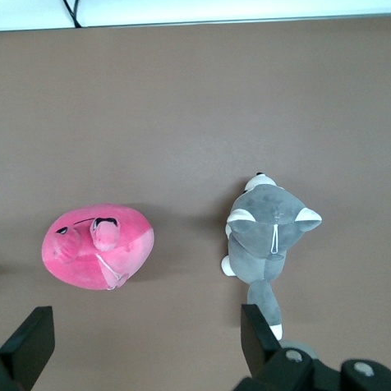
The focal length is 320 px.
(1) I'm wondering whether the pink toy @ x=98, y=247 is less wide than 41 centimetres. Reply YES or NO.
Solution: YES
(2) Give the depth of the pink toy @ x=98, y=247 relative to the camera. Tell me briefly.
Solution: 45.4 centimetres from the camera.
